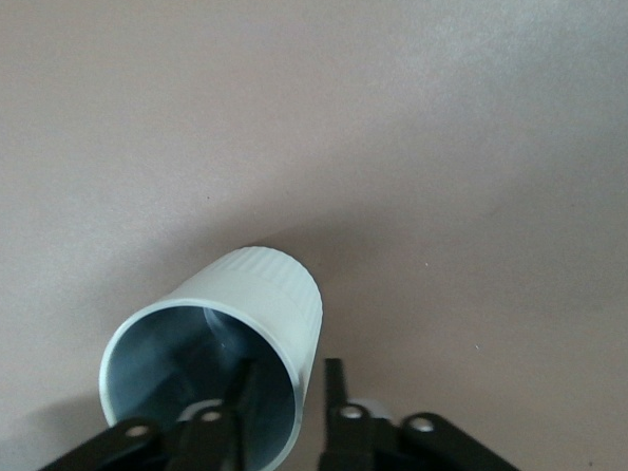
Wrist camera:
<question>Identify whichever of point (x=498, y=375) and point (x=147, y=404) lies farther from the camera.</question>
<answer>point (x=498, y=375)</answer>
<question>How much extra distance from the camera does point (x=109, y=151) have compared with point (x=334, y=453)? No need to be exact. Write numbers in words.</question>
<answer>one hundred forty-three millimetres</answer>
